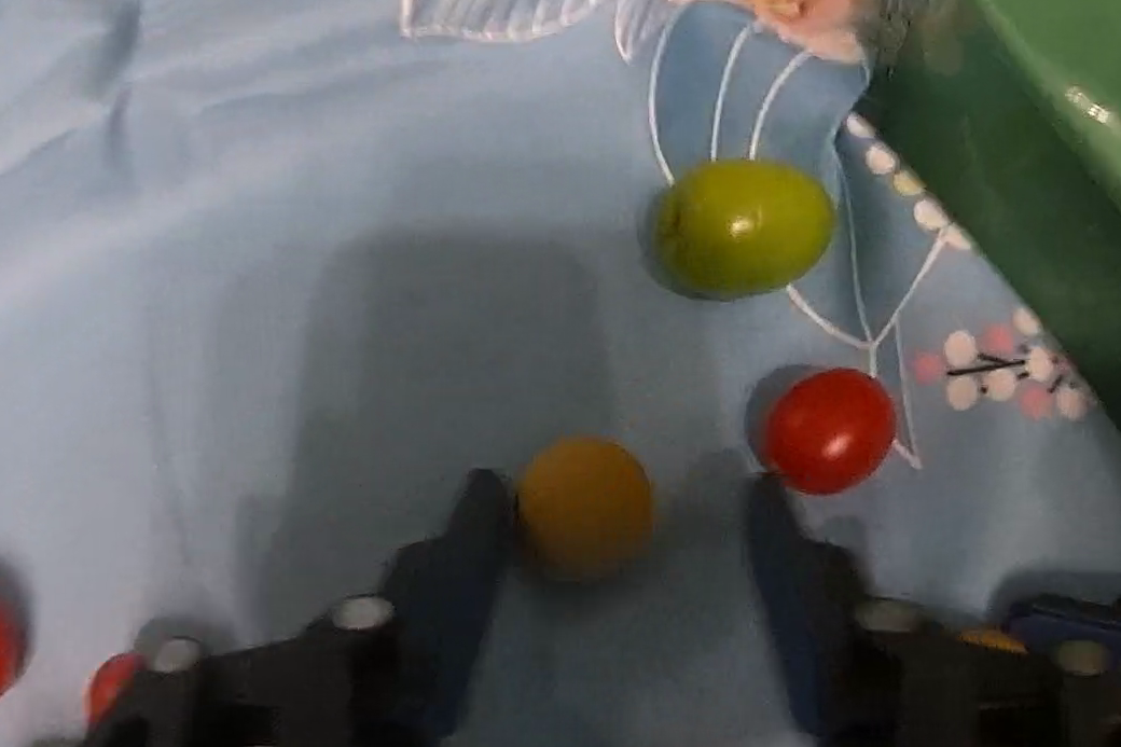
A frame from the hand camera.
Q: If a banner gradually covered the image from the top down, which of the yellow-orange fruit at pixel <586, 506> or the green fruit at pixel <745, 229> would be hidden first?
A: The green fruit
Q: From the camera's view, can you rule out the red tomato at pixel <831, 430> being to the left of the yellow-orange fruit at pixel <586, 506>?
A: Yes
Q: If the robot grabbed at the view's centre and missed the red tomato at pixel <831, 430>, which way should the next attempt move, left or right?
A: Right
